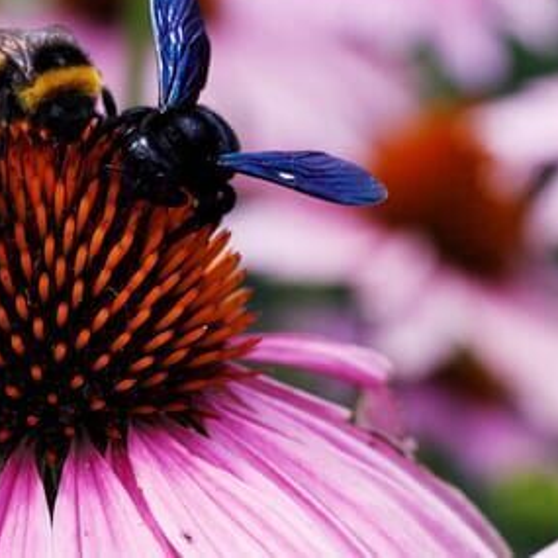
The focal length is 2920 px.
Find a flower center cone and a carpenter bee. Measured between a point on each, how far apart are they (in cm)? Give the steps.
Flower center cone: pixel (53, 308), depth: about 26.5 cm
Carpenter bee: pixel (202, 136), depth: about 26.0 cm
Gap in the image plane: about 2.0 cm
Depth gap = 26.5 - 26.0 = 0.5 cm
Total distance = sqrt(gap in the image plane^2 + depth gap^2) = sqrt(2.0^2 + 0.5^2) = 2.1 cm
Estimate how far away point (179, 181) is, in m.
0.26
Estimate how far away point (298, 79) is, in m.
0.45
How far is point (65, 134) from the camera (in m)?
0.27
